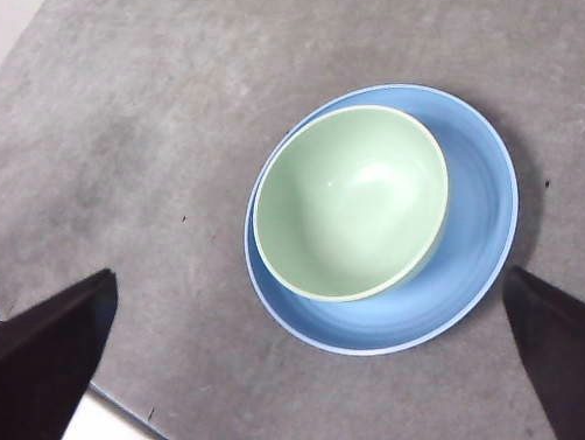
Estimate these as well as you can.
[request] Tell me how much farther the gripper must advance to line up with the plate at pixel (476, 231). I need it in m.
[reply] 0.201 m
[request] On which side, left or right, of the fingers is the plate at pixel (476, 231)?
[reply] Right
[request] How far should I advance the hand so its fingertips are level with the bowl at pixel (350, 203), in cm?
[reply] 25.3 cm
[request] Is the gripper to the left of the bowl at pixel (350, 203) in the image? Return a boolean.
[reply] True
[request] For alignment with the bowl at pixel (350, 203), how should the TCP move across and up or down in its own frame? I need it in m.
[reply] Right 0.030 m; down 0.103 m
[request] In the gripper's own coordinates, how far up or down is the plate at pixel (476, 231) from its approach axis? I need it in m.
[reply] Down 0.098 m
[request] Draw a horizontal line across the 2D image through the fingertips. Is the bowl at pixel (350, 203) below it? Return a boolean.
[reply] False
